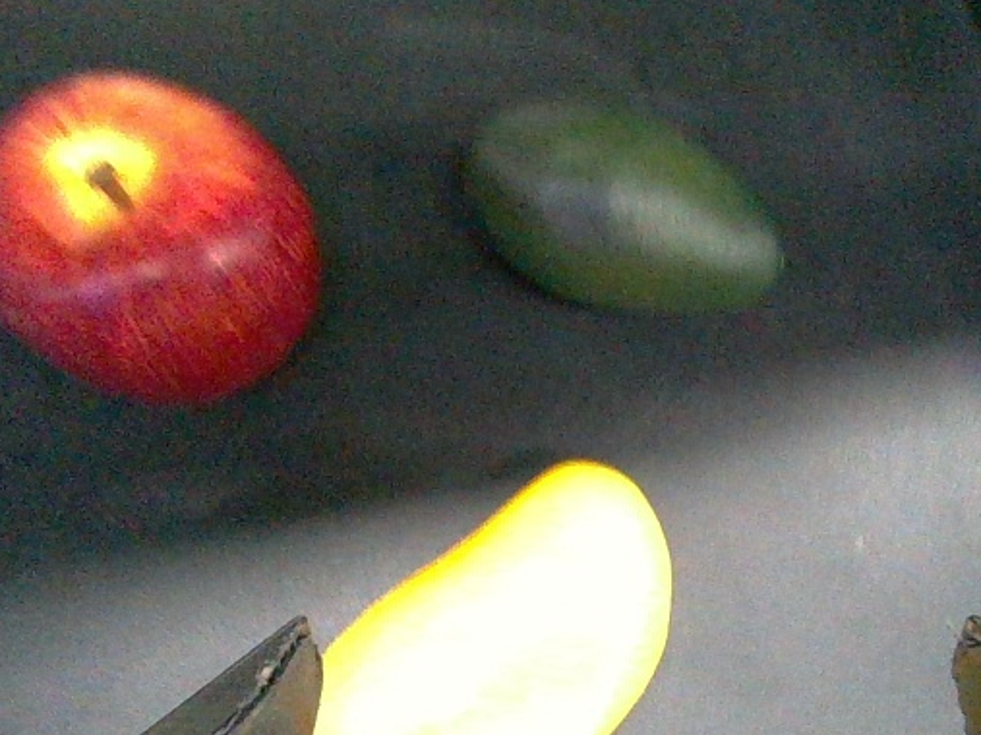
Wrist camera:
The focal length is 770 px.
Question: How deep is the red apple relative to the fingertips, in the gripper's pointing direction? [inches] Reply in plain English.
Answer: That'd be 3.1 inches.

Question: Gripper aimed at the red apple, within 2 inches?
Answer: No

